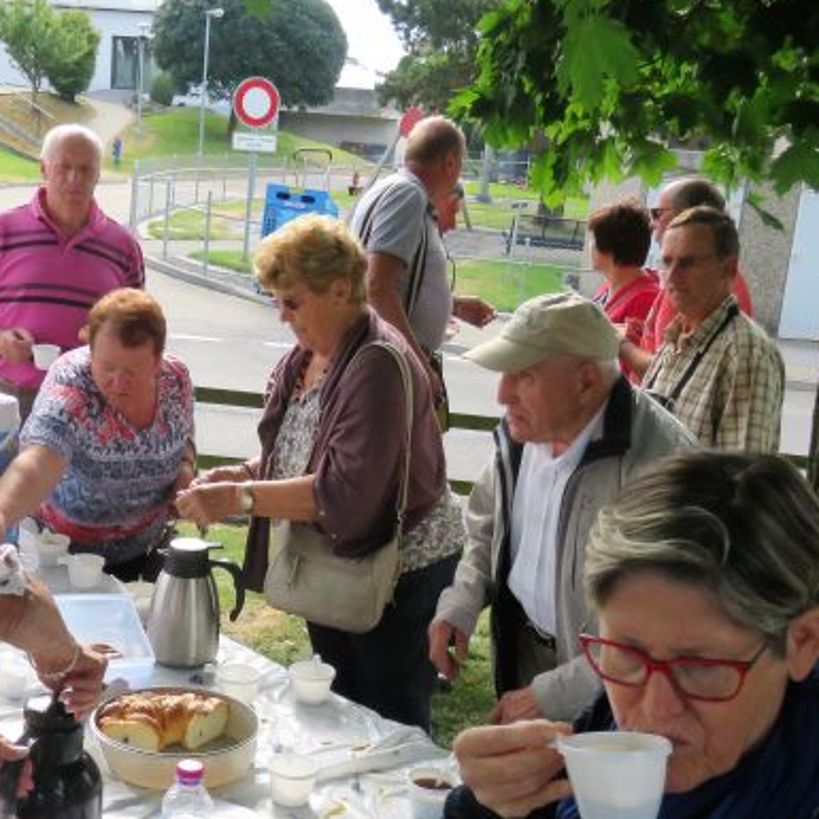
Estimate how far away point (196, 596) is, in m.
2.859
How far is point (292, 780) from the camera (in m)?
2.285
